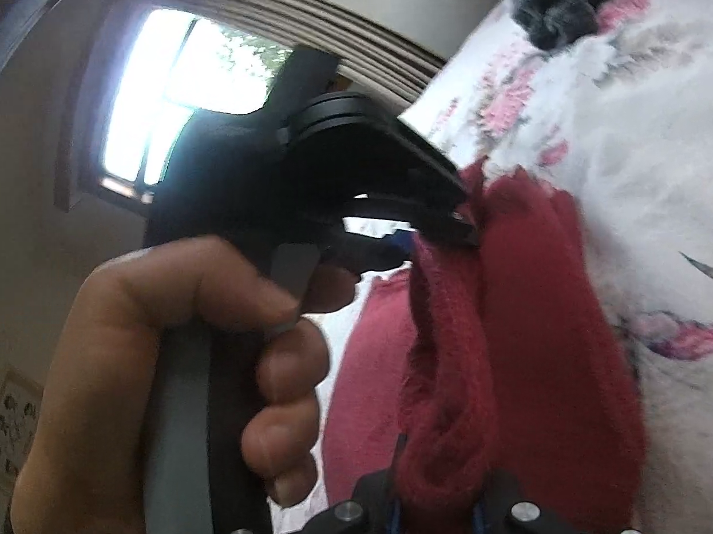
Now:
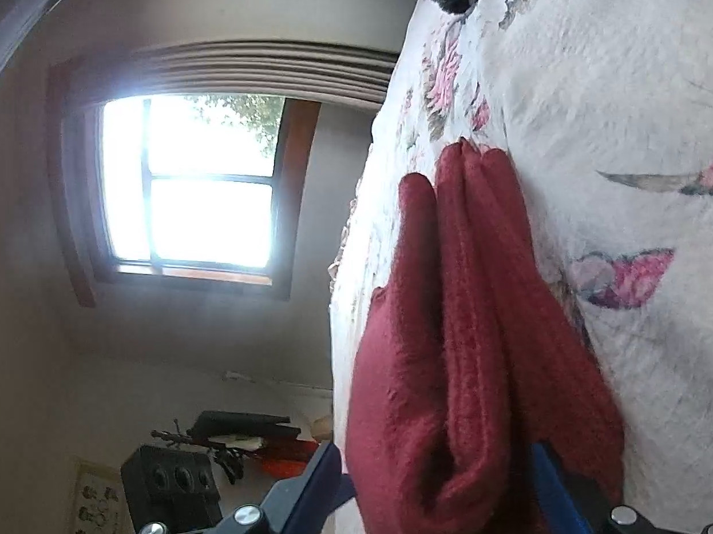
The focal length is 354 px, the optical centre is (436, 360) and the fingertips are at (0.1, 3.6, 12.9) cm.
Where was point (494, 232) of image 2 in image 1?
[555, 264]
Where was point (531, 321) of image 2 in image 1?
[583, 344]
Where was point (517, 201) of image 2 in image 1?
[578, 245]
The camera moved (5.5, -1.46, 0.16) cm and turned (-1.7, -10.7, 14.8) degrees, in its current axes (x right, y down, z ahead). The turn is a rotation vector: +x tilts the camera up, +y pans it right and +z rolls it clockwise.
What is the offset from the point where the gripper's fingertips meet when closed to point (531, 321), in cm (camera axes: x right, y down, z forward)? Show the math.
In image 1: (583, 344)
Lens distortion: too large to triangulate
Depth ≈ 12.1 cm
Right of the camera = (x − centre x) × depth / focal length = (531 − 436) × 12.1 / 354 = 3.2 cm
Down from the camera = (y − centre y) × depth / focal length = (321 − 360) × 12.1 / 354 = -1.3 cm
Offset = (right, down, depth) − fingertips = (3.2, -1.3, 12.1) − (0.1, 3.6, 12.9) = (3.1, -4.9, -0.8) cm
If I closed now, would that point be between the fingertips? no
